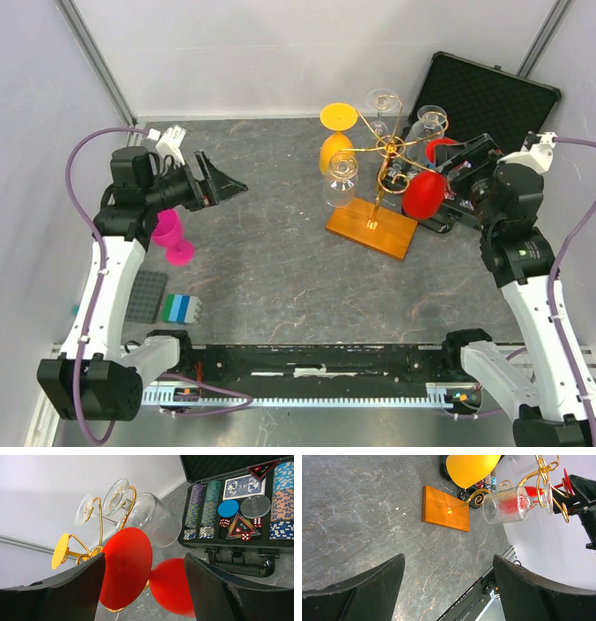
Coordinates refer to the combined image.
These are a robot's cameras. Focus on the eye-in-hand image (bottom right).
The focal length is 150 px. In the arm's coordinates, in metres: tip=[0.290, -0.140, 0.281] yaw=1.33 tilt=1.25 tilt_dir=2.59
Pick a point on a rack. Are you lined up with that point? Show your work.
Rack: at (463, 505)
Going straight down, the gripper lands at: (370, 567)
Offset right in the picture: about 0.236 m
Offset up in the picture: about 0.204 m
Picture right, in the arm's axes = (cos(yaw), sin(yaw)) = (cos(1.33), sin(1.33)) = (0.238, 0.971)
Picture up, in the arm's axes = (-sin(yaw), cos(yaw)) = (-0.971, 0.238)
Move = offset right * picture right + offset up * picture up = 0.236 * (0.238, 0.971) + 0.204 * (-0.971, 0.238) = (-0.142, 0.278) m
New position = tip + move = (0.290, -0.140) + (-0.142, 0.278) = (0.148, 0.138) m
Length of the move = sqrt((-0.142)^2 + 0.278^2) = 0.312 m
Lined up (within 0.02 m)? 0.312 >= 0.02, so no
